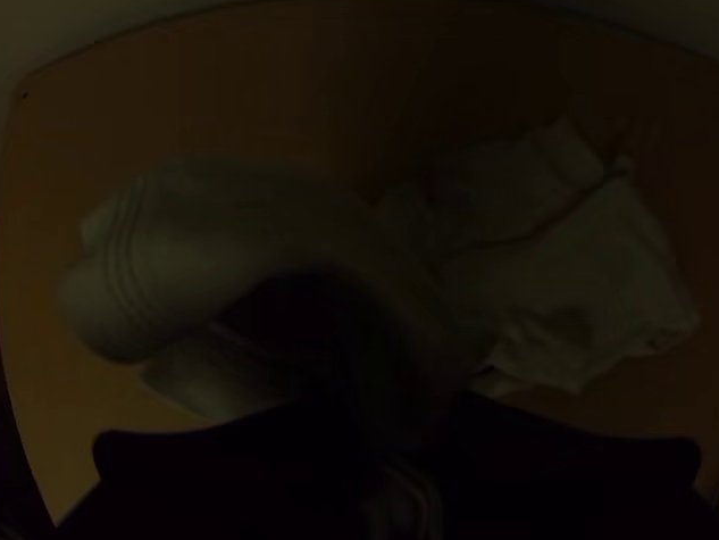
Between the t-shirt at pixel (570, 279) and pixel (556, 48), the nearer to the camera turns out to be the t-shirt at pixel (570, 279).
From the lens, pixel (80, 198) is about 27.4 centimeters away.
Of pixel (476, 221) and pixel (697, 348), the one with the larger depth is pixel (697, 348).
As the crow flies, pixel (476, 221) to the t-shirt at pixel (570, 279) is 8.5 centimeters.
